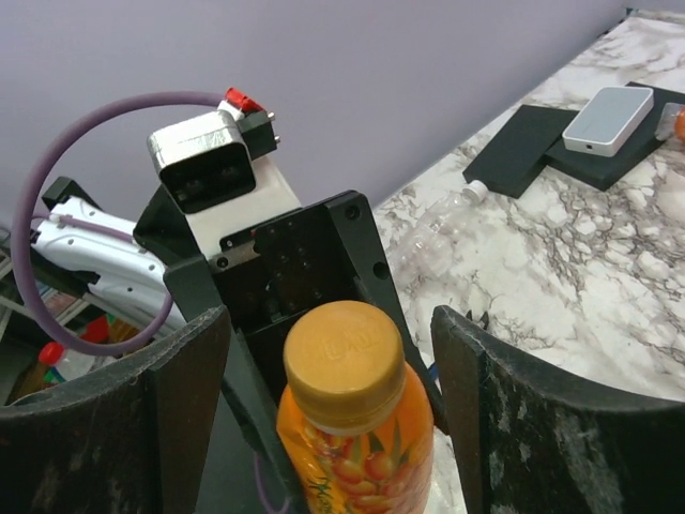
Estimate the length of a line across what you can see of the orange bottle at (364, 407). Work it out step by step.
Actual size ≈ 5.7 cm
Edges: (279, 407), (429, 407)
Apparent size = 429 − 279 = 150 px
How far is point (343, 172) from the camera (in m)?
0.764
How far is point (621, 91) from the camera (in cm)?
56.1
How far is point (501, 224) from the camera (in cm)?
60.3
